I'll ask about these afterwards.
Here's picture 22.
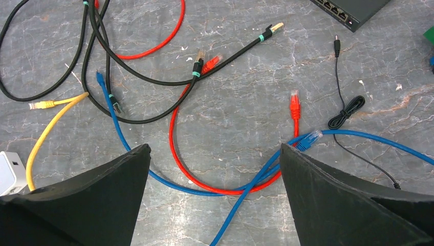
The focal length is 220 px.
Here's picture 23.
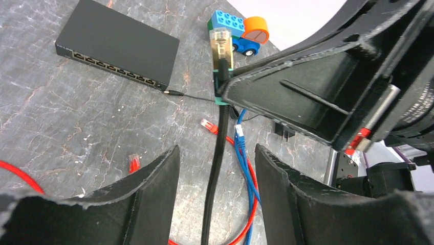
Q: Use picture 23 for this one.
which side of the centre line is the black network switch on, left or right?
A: left
